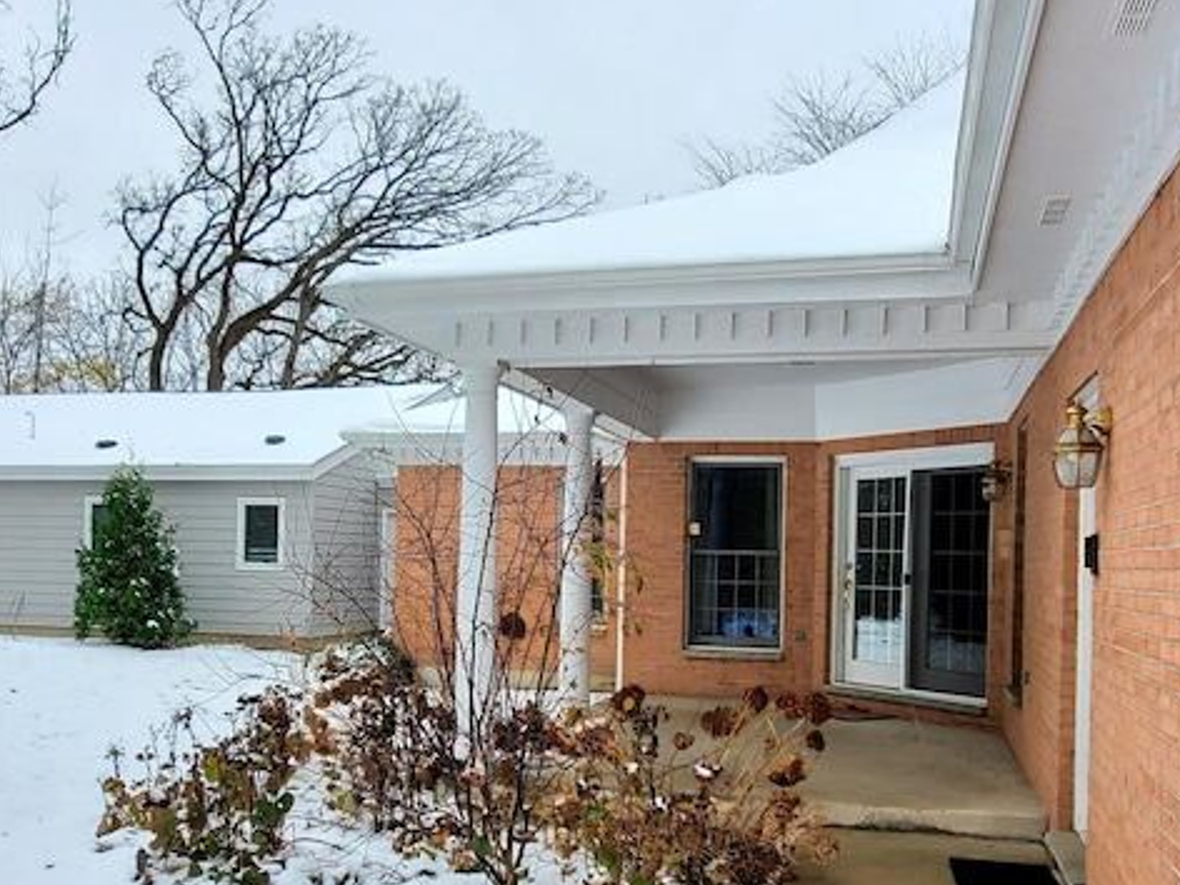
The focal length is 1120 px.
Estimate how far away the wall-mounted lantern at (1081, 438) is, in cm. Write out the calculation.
Opposite edges: (1100, 407), (1072, 490)
True span ≈ 33.6 cm
Apparent span = √((1100 - 1072)² + (490 - 407)²) = 88 px
Distance from the camera = focal length · true span / apparent span = 1120 · 33.6 / 88 = 427.6 cm
